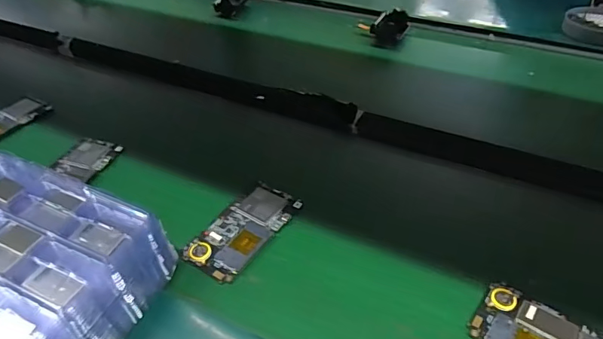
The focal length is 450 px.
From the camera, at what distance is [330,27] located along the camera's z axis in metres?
0.817

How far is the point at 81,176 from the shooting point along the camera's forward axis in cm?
53.2

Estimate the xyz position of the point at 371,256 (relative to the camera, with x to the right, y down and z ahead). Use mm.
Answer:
(66, 82, 417)

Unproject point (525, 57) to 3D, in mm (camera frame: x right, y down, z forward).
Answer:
(436, -217, 869)

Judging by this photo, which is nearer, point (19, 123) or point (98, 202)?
point (98, 202)

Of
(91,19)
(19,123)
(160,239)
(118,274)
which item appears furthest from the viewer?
(91,19)

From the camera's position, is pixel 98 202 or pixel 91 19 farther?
pixel 91 19

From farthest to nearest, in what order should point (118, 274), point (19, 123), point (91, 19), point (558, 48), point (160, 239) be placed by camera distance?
point (91, 19) > point (558, 48) > point (19, 123) > point (160, 239) > point (118, 274)

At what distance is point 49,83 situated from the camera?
82.0 centimetres

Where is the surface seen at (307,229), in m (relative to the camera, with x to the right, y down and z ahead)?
(0.006, 0.061, 0.449)

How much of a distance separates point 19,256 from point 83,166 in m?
0.201

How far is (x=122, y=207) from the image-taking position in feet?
1.279

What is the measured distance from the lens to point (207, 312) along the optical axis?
383mm

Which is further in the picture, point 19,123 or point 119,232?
point 19,123

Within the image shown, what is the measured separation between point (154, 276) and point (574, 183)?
21.10 inches

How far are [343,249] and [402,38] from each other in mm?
467

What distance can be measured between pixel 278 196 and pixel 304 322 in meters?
0.151

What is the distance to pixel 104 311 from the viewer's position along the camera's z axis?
34.2cm

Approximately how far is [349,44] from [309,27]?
98 mm

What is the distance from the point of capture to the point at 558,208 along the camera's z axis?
1.985ft

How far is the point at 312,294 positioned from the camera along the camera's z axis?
393 mm

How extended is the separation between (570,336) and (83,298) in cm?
38.0

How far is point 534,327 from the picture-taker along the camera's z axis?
1.196 ft
